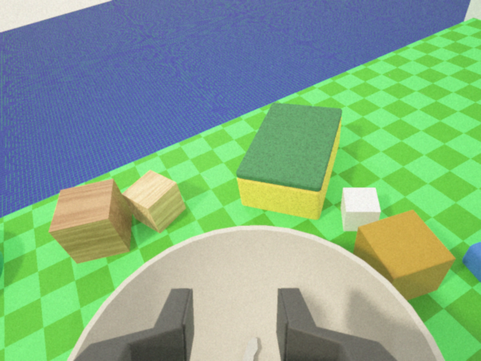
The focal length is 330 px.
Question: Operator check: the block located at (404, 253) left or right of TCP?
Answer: Right, I think.

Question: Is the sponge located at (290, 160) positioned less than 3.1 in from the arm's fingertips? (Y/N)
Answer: N

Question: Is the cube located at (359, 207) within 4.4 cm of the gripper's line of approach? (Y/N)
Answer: N

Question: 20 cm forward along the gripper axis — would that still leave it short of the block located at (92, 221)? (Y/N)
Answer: N

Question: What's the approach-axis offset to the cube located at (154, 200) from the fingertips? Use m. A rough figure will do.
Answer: Still 0.13 m.

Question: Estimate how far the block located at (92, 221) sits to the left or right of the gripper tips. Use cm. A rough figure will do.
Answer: About 10 cm to the left, I think.

